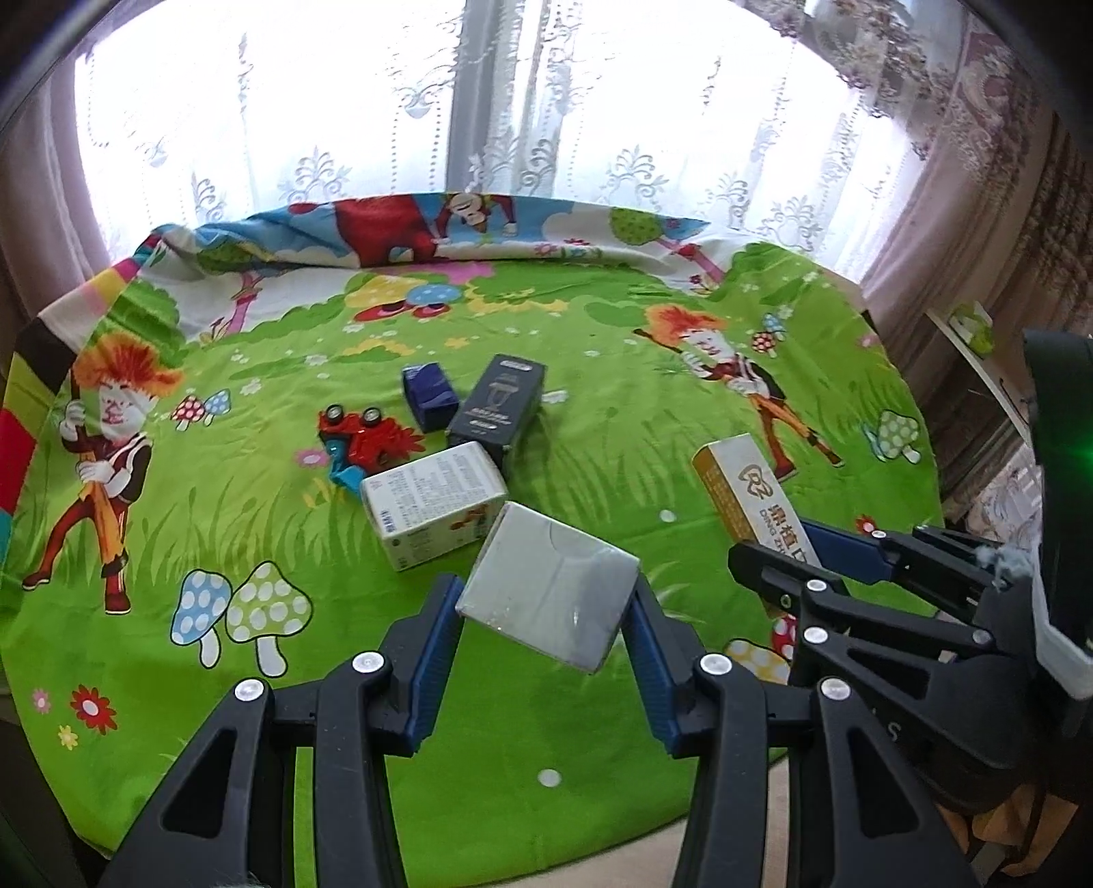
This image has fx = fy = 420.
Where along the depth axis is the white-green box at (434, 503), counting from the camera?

approx. 0.205 metres

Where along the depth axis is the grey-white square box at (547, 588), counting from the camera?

approx. 0.105 metres

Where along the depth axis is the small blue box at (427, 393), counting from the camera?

approx. 0.274 metres

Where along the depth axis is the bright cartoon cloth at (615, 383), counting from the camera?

approx. 0.347 metres

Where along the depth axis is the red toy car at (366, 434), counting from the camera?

approx. 0.240 metres

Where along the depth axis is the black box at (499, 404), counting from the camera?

approx. 0.255 metres

